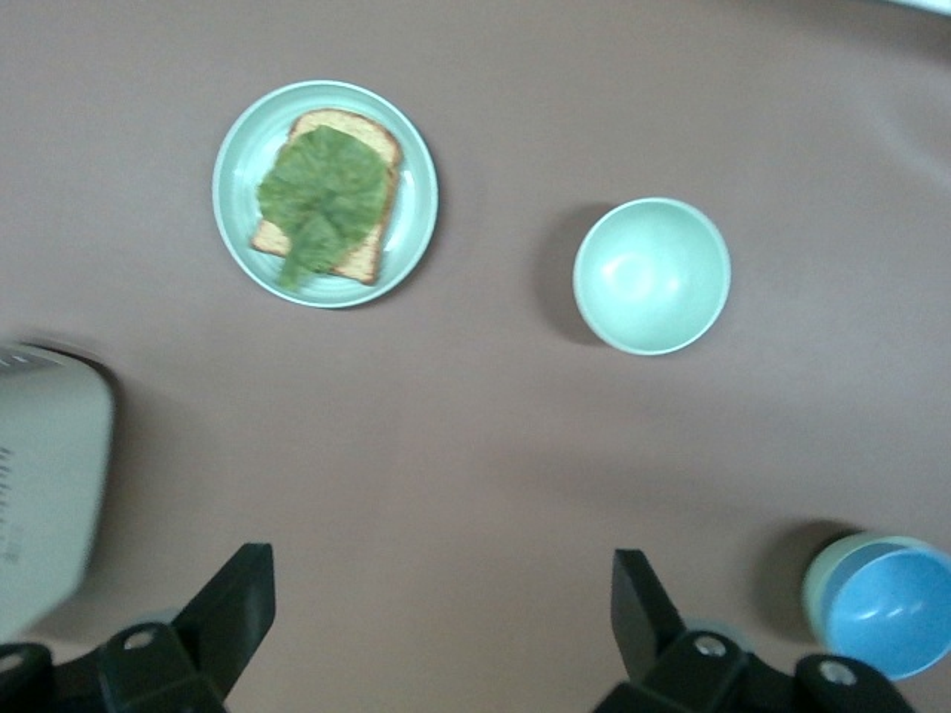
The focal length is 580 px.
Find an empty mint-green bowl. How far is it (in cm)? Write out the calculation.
Position in the image: (653, 277)
Edges: (595, 333), (710, 219)
Size in pixels = sqrt((710 - 595)^2 + (333 - 219)^2) = 162 px
Real size: about 14.0 cm
Depth = focal length * real size / size in pixels = 580 * 14.0 / 162 = 50.1 cm
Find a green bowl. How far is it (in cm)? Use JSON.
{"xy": [818, 584], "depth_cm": 55.4}
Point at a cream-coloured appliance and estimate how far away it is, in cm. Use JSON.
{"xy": [45, 476], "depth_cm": 46.1}
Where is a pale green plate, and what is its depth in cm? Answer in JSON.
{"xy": [235, 149], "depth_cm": 51.5}
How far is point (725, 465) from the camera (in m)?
0.576
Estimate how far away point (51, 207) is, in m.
0.533
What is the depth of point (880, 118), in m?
0.541
